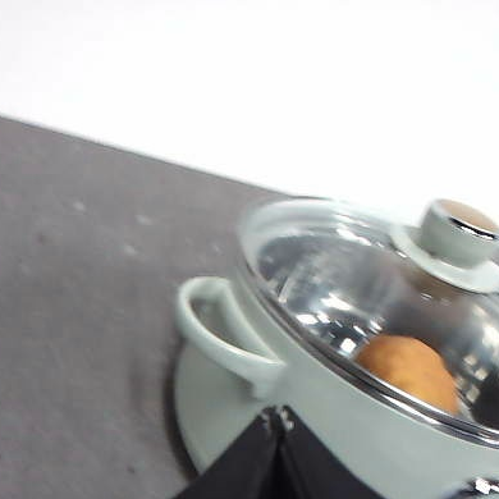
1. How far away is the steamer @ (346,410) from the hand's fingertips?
Approximately 130 mm.
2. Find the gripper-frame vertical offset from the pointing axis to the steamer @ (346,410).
Down 61 mm.
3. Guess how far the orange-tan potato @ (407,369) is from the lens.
Approximately 341 mm.
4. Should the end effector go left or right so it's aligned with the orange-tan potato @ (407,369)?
Right.
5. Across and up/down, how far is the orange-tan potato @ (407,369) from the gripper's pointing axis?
Right 77 mm and down 81 mm.
